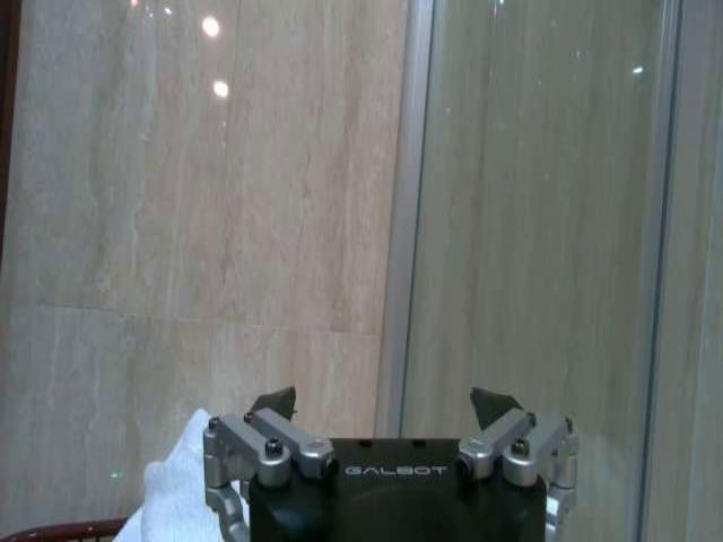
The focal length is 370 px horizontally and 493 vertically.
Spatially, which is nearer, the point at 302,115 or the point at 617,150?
the point at 617,150

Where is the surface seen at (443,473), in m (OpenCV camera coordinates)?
(0.026, 0.051, 0.124)

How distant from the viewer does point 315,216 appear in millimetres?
554

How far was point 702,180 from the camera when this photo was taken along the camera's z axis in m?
0.238

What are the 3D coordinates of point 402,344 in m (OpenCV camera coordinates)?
(0.054, 0.080, 0.559)

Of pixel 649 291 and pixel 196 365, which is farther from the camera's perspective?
pixel 196 365

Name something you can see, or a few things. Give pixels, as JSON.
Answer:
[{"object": "towel", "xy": [175, 492]}]

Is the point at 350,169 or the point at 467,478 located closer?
the point at 467,478

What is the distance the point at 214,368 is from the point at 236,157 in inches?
8.81

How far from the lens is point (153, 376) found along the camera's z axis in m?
0.483

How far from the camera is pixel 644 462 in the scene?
0.246 metres

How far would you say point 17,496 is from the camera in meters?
0.438

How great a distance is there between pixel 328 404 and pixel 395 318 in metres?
0.144

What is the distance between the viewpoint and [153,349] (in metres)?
0.483

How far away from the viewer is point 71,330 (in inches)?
17.84

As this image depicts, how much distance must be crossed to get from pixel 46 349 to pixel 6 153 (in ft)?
0.584

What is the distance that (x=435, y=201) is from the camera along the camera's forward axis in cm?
54.3

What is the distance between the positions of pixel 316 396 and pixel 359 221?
0.213m
